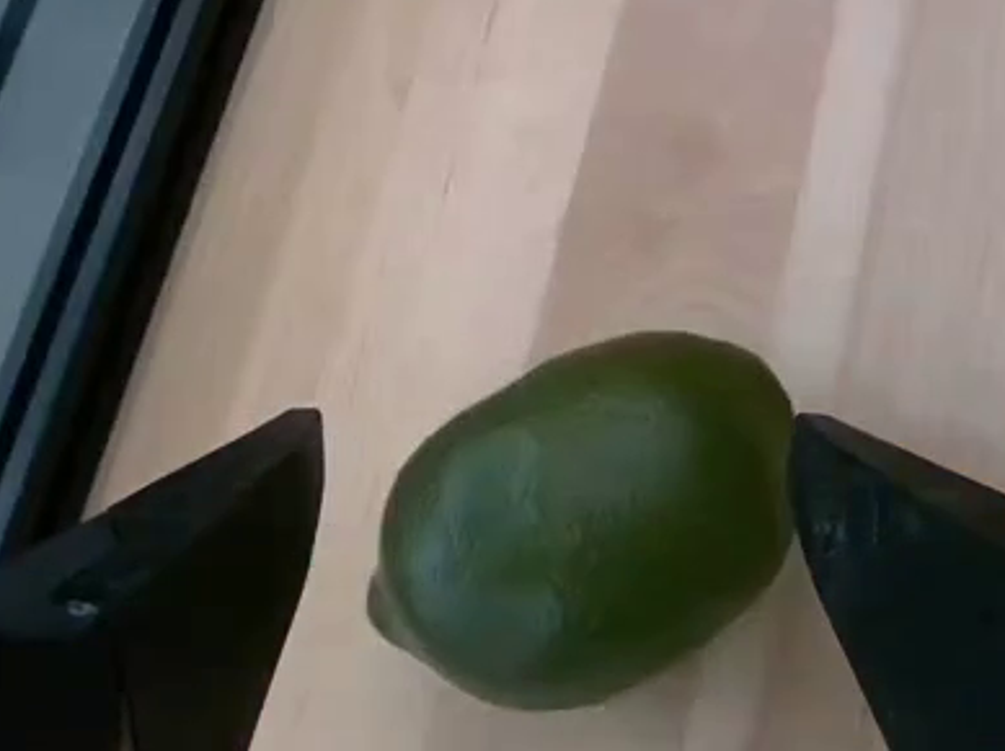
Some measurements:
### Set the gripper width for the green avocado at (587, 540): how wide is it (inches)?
I'd say 1.9 inches.

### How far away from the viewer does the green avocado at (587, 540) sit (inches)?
4.8 inches.

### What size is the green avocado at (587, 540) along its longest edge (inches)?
2.9 inches, roughly.

